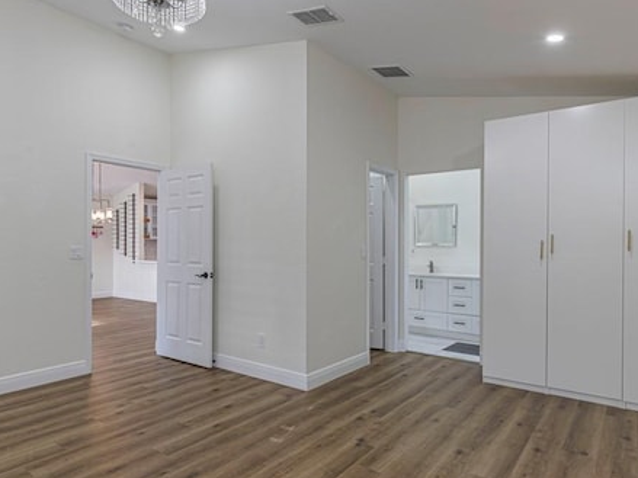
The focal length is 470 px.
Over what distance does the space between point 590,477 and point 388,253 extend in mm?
3339

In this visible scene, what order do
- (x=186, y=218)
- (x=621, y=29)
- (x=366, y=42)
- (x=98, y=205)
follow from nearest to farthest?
(x=621, y=29) → (x=366, y=42) → (x=186, y=218) → (x=98, y=205)

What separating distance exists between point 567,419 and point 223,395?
2.72 m

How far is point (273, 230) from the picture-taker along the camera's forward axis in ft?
14.7

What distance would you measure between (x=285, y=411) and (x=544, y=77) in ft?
12.6

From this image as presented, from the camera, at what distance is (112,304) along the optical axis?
959 centimetres

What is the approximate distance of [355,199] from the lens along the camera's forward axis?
16.5ft

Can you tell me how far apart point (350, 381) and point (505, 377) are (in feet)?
4.66

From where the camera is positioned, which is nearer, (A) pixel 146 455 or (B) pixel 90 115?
(A) pixel 146 455

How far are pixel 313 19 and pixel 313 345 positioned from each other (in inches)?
110

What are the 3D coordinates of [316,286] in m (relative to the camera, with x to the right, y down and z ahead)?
(-0.04, 0.45, 4.38)

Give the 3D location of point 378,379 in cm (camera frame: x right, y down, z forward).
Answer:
(57, 138, 463)

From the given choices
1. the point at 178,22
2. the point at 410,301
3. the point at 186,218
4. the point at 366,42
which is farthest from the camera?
the point at 410,301

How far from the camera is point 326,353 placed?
14.7 feet

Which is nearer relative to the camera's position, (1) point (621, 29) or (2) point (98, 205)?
(1) point (621, 29)

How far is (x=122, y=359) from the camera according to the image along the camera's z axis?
4987 millimetres

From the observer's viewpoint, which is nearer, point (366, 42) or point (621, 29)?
point (621, 29)

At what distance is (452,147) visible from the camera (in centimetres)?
560

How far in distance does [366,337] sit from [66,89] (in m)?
3.92

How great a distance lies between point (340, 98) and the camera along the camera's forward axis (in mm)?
4757

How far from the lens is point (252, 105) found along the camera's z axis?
4.62 m

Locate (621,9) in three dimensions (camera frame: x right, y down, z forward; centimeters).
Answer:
(193, -147, 325)

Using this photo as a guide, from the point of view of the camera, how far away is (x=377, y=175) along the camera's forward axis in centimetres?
594
